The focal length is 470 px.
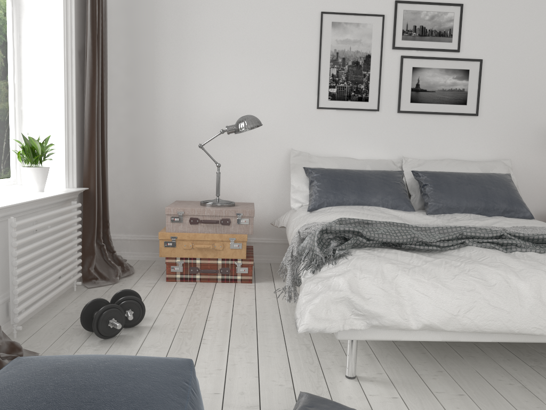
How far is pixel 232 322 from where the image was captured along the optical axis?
8.88ft

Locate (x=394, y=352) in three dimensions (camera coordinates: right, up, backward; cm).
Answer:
(61, -74, -236)

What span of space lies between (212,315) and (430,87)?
108 inches

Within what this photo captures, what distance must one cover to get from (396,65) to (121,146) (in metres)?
2.47

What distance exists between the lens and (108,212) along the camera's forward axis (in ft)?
11.9

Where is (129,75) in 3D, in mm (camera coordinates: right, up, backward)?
(-1215, 1093, -3999)

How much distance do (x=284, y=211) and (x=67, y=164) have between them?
1.81 metres

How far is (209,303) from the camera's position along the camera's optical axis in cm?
303

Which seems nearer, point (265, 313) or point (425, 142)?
point (265, 313)

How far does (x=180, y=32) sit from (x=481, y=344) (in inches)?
128

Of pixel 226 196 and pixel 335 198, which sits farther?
pixel 226 196

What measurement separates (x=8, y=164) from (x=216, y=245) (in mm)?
1485

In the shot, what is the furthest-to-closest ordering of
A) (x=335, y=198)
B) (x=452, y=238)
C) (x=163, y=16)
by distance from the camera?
(x=163, y=16) > (x=335, y=198) > (x=452, y=238)

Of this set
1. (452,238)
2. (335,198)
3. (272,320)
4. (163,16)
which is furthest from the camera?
(163,16)

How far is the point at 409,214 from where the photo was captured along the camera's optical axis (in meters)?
3.40

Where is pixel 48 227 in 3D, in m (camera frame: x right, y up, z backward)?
(-1.29, -0.13, -2.72)

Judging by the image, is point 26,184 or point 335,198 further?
point 335,198

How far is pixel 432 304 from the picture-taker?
1892mm

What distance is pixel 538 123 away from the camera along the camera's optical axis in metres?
4.22

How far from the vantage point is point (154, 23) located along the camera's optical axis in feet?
13.0

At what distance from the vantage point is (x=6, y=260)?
241 centimetres

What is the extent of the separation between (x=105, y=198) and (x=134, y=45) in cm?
135

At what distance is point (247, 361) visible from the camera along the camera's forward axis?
7.24ft
